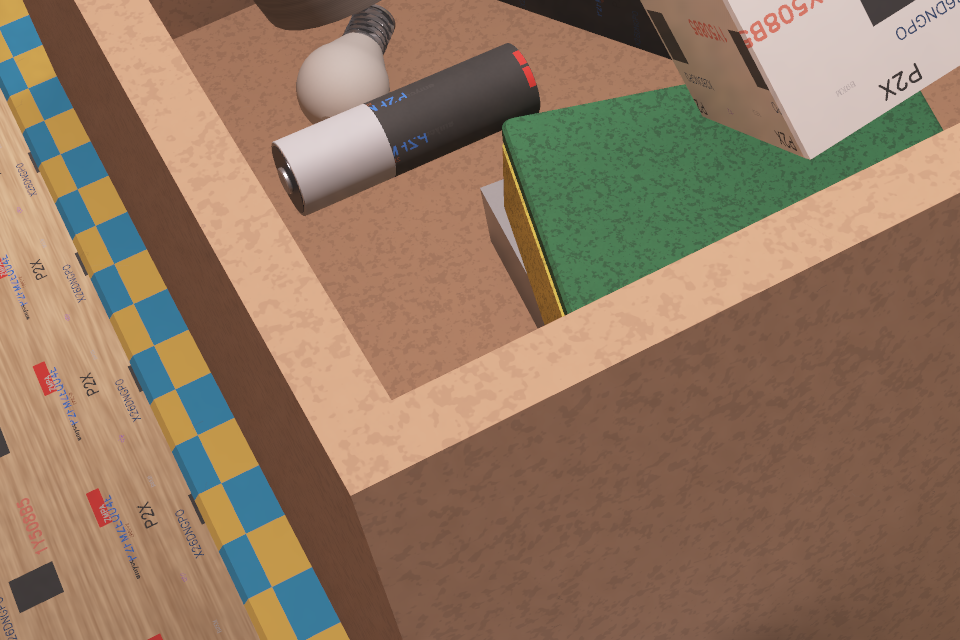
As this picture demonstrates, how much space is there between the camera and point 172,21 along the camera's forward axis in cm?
66.6

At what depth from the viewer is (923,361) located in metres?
0.313

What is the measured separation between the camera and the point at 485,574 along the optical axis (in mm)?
293

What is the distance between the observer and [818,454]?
0.318 meters

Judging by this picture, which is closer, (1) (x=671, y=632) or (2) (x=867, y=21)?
(1) (x=671, y=632)

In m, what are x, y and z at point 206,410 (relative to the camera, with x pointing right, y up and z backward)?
(-0.089, -0.030, -0.556)

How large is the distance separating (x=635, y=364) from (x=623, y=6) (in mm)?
368

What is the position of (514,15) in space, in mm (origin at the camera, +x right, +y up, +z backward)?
(13, 116, -652)

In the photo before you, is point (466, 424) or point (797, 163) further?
point (797, 163)

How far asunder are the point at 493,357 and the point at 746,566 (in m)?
0.091

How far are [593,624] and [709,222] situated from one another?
13.9 cm

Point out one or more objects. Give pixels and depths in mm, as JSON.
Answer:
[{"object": "bulb", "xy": [347, 67], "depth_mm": 599}]

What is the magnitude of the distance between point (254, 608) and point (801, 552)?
0.214 meters

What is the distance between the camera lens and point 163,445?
1.583 metres

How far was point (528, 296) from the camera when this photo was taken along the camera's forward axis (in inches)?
21.58

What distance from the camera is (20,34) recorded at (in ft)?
2.270

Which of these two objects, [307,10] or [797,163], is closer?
[797,163]

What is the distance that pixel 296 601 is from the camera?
0.506 meters
